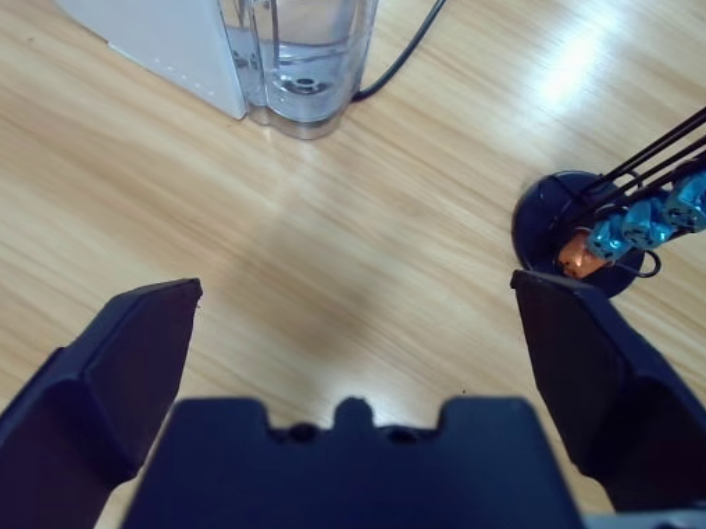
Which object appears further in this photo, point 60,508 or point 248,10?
point 248,10

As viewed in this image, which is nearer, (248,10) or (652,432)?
(652,432)

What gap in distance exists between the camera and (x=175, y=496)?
0.04m

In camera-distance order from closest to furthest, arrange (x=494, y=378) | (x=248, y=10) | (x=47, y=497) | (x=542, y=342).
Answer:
(x=47, y=497)
(x=542, y=342)
(x=248, y=10)
(x=494, y=378)

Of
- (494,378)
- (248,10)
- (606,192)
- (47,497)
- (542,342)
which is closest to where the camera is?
(47,497)

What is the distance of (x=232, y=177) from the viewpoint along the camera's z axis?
331 mm

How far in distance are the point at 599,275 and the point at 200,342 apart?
0.31 meters

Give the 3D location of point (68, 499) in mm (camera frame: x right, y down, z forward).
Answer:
(-50, 42, 70)

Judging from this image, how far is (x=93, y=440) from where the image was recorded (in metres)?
0.08

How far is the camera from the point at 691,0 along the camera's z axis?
41.6 cm

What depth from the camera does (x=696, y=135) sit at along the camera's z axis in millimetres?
377

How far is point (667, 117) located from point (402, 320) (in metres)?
0.31

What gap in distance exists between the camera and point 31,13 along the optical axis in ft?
1.15

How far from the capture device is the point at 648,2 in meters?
0.41

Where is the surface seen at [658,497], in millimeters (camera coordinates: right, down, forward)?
(53, 40, 66)

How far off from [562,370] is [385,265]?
23.4 cm

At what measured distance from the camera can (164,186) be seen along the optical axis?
324 mm

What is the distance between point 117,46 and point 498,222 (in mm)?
336

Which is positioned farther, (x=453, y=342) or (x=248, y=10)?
(x=453, y=342)

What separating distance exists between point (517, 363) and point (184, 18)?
324mm

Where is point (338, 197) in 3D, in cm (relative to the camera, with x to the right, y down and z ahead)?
(-1.2, -5.3, 33.5)

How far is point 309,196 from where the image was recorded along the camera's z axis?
1.093 ft

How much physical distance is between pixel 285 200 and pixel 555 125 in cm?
24.2
